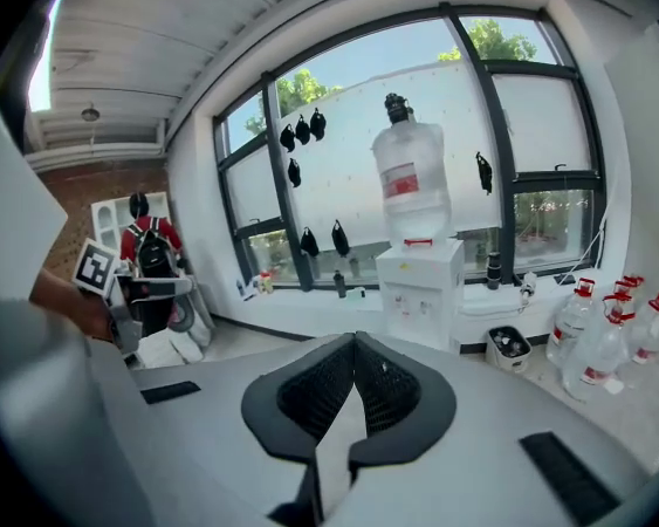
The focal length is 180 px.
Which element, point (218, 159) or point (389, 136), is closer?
point (389, 136)

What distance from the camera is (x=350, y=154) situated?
1182 mm

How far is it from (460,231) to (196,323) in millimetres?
2697

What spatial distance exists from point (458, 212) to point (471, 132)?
0.558 m

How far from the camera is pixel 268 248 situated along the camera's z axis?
75.45 inches

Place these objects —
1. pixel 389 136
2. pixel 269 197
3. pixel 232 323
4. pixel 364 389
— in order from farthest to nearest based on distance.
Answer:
pixel 232 323
pixel 269 197
pixel 389 136
pixel 364 389

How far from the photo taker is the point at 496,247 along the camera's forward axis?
36.11 inches

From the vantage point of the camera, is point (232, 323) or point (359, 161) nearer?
point (359, 161)

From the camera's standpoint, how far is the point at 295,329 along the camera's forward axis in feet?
5.245

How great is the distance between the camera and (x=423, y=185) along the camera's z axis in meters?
0.501

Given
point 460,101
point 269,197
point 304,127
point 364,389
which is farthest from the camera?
point 269,197

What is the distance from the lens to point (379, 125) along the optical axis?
1.010m

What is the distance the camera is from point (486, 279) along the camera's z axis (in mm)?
971

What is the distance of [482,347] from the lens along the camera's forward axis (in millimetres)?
863

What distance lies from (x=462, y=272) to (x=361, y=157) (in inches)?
40.85

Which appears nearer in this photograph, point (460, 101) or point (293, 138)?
point (460, 101)

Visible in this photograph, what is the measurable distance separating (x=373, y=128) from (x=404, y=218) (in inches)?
36.40

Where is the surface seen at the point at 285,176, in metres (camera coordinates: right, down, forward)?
(-0.415, -0.773, 1.477)

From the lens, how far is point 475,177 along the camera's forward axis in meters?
0.841

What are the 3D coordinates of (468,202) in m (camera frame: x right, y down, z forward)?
(0.922, -0.404, 0.920)

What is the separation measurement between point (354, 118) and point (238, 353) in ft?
7.664

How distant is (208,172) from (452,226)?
7.882 feet

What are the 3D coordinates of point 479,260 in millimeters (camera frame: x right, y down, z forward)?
(1078, -4, 1016)
